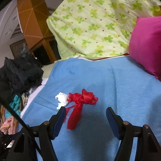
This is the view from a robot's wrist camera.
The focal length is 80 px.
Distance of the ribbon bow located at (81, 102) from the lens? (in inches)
10.3 inches.

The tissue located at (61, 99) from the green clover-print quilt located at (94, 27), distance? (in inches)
32.5 inches.

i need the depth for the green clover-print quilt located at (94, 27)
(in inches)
27.6 inches.

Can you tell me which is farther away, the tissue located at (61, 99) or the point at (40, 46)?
The point at (40, 46).

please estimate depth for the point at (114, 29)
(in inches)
24.7 inches.

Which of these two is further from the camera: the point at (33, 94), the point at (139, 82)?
The point at (33, 94).

